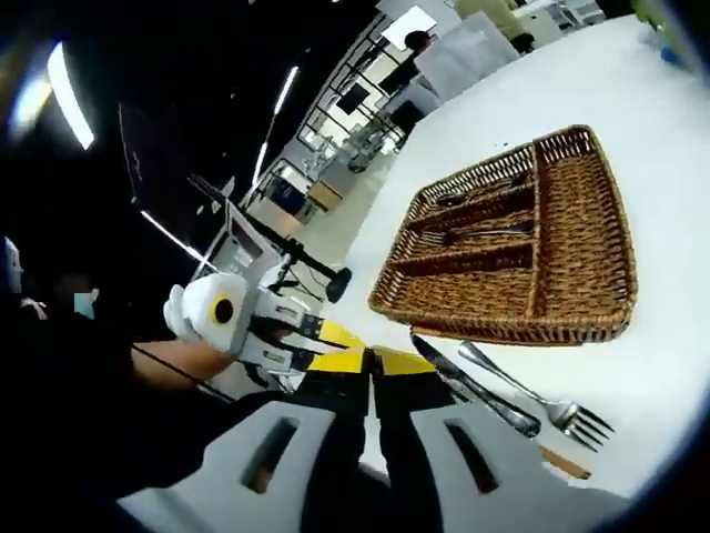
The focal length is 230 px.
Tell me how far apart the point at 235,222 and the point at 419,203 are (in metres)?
0.603

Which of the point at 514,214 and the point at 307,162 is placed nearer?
the point at 514,214

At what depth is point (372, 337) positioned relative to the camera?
15.58 inches

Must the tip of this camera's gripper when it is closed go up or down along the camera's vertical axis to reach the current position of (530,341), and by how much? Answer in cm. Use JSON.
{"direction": "down", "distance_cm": 3.5}

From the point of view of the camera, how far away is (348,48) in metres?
3.981

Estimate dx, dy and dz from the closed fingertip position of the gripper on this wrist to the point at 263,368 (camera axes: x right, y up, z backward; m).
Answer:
(-0.113, -0.063, -0.064)

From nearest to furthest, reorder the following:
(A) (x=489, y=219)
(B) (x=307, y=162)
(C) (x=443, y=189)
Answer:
(A) (x=489, y=219) < (C) (x=443, y=189) < (B) (x=307, y=162)

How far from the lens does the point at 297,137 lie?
5601 mm

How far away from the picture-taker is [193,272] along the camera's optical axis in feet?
15.606

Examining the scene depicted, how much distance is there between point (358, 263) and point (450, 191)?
12.59 inches

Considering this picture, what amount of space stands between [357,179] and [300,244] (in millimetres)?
4942

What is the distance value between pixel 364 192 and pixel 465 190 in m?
4.171

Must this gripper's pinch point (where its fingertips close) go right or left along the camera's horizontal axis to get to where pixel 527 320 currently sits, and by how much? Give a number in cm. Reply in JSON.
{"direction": "right", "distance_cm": 11.8}

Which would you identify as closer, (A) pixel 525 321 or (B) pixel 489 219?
(A) pixel 525 321

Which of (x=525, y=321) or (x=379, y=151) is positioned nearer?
(x=525, y=321)

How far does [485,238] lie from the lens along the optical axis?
0.302 m

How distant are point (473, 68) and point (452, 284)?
954 millimetres

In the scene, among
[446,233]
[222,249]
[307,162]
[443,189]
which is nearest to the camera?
[446,233]

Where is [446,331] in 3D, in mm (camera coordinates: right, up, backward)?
(98, -105, -268)

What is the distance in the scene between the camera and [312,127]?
5.411 metres

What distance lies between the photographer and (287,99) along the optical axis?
438.3 cm

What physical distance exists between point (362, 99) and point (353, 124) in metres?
1.512

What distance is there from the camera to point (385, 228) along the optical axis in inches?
24.44

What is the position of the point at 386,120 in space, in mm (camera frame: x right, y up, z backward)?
(401, 2631, -4371)

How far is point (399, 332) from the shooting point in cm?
34.8

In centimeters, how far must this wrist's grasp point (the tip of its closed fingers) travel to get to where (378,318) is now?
29.9

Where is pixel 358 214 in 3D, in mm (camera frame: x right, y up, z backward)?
(-140, 548, -3939)
